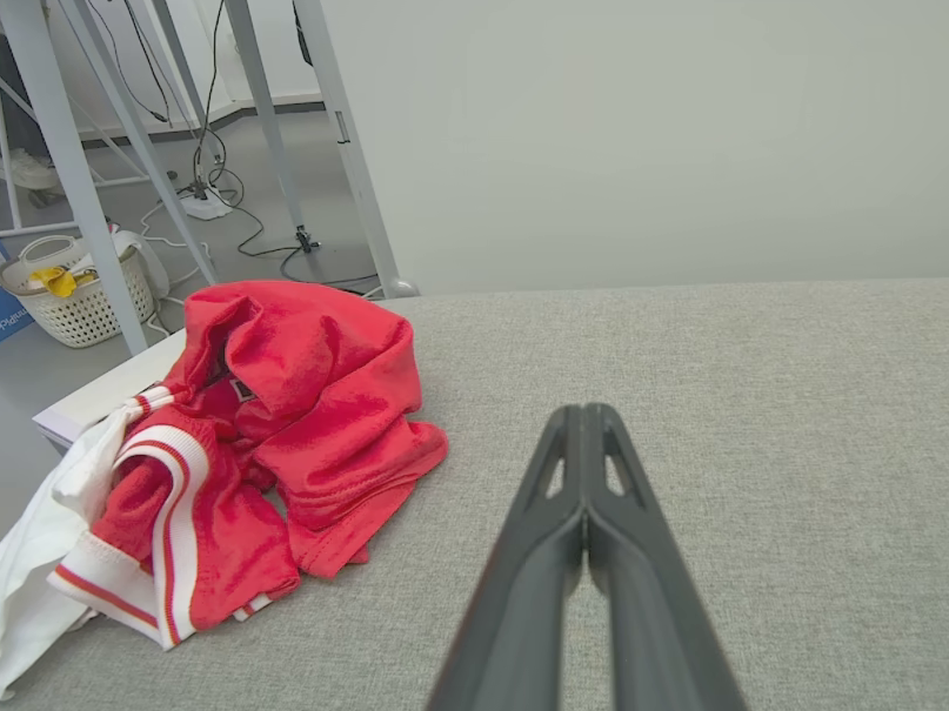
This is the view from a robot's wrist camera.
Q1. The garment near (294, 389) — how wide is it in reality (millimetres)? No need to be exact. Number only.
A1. 109

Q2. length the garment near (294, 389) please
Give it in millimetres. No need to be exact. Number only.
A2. 173

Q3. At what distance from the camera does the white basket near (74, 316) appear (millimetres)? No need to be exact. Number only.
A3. 1028

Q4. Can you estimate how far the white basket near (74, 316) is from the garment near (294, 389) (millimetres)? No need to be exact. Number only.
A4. 1112

